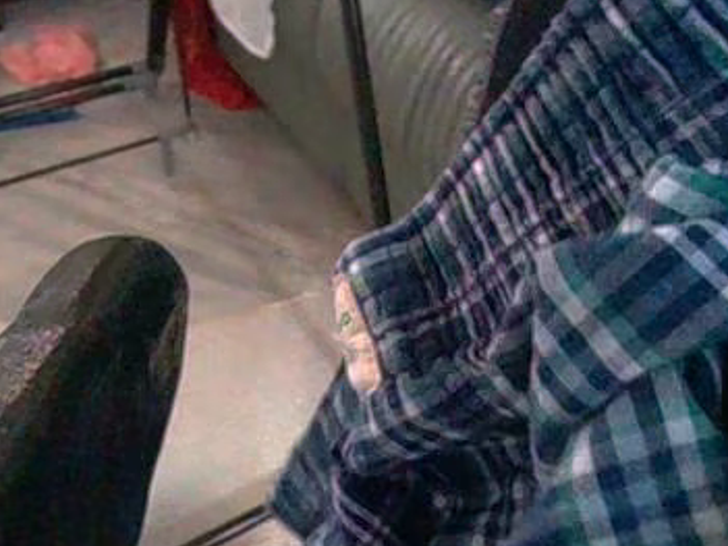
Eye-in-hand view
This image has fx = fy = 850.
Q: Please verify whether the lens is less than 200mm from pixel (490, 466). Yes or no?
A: Yes
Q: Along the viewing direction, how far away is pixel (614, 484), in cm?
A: Approx. 7.2cm
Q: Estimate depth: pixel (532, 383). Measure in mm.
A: Approx. 82mm
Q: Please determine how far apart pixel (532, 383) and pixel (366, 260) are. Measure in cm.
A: Approx. 4.4cm
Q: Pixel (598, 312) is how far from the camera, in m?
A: Approx. 0.076m
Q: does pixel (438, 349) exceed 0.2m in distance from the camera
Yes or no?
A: No
